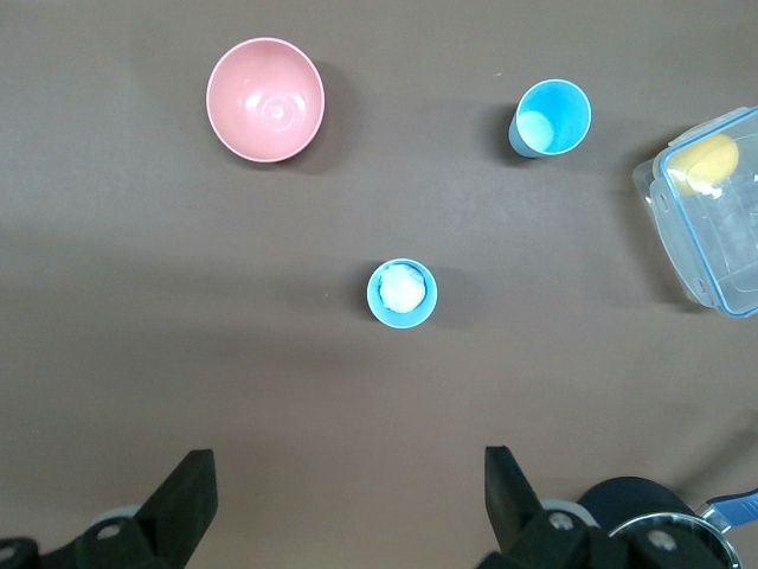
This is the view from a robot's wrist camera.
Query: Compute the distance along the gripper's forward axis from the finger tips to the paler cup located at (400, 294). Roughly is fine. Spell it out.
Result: Three hundred ninety-nine millimetres
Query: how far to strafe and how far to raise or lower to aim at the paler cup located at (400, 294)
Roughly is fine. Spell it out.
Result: Thirty-eight millimetres right and four millimetres up
